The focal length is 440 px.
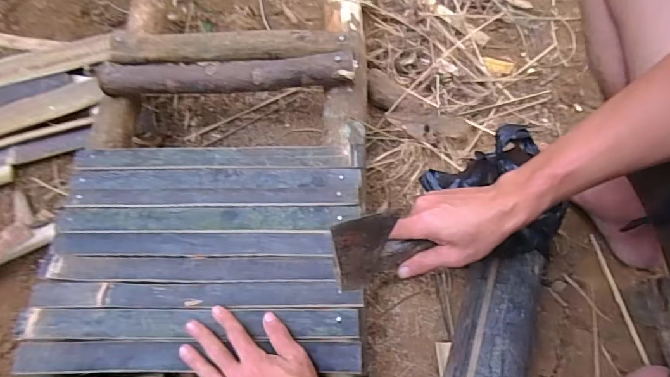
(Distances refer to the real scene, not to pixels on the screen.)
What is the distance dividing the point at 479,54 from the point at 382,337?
0.53 m

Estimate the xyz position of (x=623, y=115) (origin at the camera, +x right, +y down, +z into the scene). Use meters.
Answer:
(0.248, -0.063, 0.371)

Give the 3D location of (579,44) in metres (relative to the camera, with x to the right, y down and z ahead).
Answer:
(0.459, -0.271, 0.815)

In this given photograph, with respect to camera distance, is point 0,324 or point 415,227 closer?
point 415,227

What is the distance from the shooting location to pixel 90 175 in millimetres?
626

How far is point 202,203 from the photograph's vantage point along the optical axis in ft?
1.95

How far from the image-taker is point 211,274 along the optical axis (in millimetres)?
550

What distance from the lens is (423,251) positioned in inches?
17.78

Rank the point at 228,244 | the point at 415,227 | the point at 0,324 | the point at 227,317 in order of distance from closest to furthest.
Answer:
the point at 415,227, the point at 227,317, the point at 228,244, the point at 0,324

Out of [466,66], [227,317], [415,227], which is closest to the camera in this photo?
[415,227]

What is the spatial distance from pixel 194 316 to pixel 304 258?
14.9cm

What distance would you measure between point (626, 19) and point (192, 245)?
558mm

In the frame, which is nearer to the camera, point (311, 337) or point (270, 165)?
point (311, 337)

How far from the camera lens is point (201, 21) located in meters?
0.90

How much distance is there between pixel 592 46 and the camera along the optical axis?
49.0 cm

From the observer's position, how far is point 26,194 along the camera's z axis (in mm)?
746

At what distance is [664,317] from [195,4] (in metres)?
0.97

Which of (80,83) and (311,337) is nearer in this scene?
(311,337)

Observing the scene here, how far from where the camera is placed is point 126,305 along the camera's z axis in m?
0.54

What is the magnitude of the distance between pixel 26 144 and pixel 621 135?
86.8 centimetres

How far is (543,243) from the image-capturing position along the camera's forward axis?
1.802 feet

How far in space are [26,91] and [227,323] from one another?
0.63 m

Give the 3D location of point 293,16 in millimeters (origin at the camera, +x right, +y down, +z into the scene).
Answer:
(-86, -356, 914)
